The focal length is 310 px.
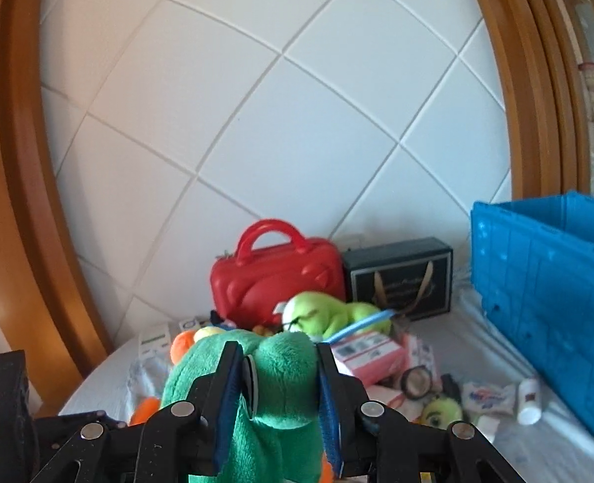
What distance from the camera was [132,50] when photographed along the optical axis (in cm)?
66.4

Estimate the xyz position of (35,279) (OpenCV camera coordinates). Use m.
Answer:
(-0.759, 0.090, 0.645)

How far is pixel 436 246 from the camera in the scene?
700mm

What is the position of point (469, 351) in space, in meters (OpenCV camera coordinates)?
(0.379, 0.228, 0.557)

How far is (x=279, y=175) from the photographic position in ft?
2.721

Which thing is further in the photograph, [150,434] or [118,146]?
[118,146]

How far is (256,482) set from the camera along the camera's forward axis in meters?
0.088

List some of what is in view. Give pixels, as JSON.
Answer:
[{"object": "blue crate", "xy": [581, 309]}]

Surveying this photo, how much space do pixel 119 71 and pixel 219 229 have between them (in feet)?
1.885

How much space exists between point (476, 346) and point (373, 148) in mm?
592

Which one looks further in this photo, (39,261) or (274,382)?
(39,261)

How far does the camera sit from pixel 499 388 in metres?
0.429

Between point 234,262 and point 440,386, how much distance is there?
0.481 metres

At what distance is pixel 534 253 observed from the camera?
0.400 meters

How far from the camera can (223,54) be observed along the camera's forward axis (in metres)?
0.715

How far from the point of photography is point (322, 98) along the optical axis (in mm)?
787

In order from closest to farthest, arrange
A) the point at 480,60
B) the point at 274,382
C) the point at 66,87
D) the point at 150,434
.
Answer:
the point at 150,434, the point at 274,382, the point at 66,87, the point at 480,60

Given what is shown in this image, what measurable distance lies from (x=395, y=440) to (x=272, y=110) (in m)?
0.830
